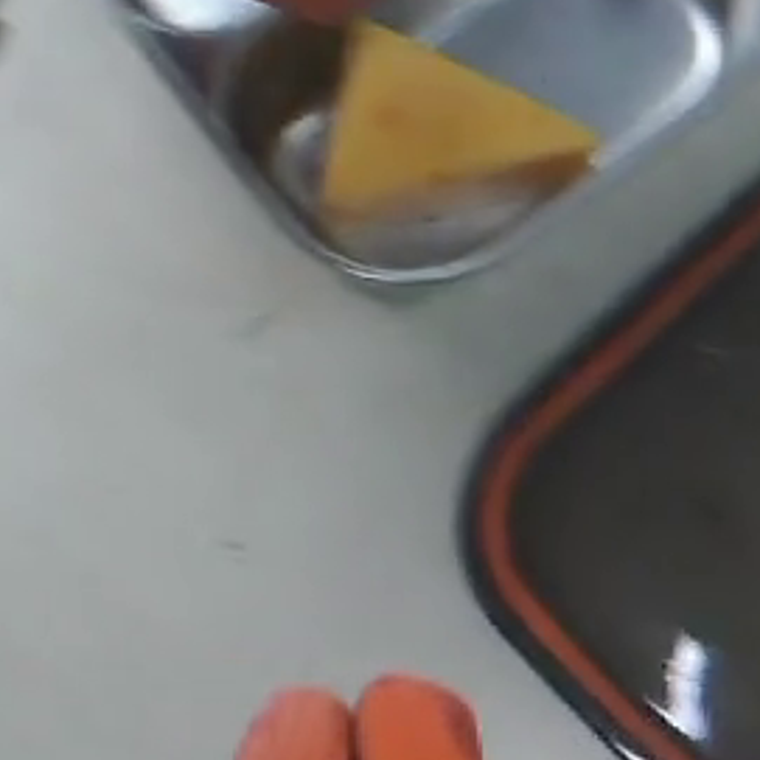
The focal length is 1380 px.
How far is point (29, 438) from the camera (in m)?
0.38
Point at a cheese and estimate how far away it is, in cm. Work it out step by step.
Pixel: (430, 130)
Opposite edges: (334, 118), (584, 168)
Apparent span = sqrt((584 - 334)**2 + (168 - 118)**2) = 255 px
Actual span ~ 6.6 cm
Depth = focal length * actual span / apparent span = 1380 * 6.6 / 255 = 35.7 cm
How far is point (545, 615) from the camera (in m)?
0.36
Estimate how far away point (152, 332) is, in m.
0.38
